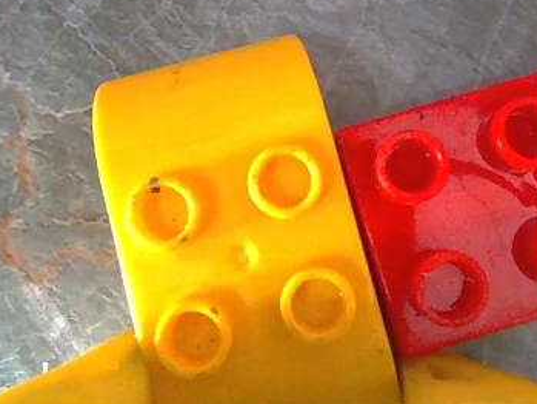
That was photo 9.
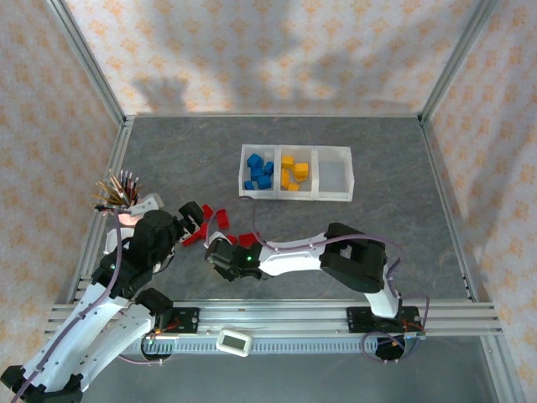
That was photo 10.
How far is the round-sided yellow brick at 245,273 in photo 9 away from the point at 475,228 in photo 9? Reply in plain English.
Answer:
Between the round-sided yellow brick at 245,273 in photo 9 and the point at 475,228 in photo 9, the distance is 3.1 centimeters.
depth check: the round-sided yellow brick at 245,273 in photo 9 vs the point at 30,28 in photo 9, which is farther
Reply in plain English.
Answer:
Ranking the round-sided yellow brick at 245,273 in photo 9 and the point at 30,28 in photo 9 by depth, the farther comes out as the point at 30,28 in photo 9.
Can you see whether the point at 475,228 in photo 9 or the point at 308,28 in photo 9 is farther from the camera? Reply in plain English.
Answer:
For the point at 475,228 in photo 9 versus the point at 308,28 in photo 9, the deeper object is the point at 308,28 in photo 9.
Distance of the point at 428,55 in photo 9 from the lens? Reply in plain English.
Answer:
The z-distance from the camera to the point at 428,55 in photo 9 is 9.9 centimeters.
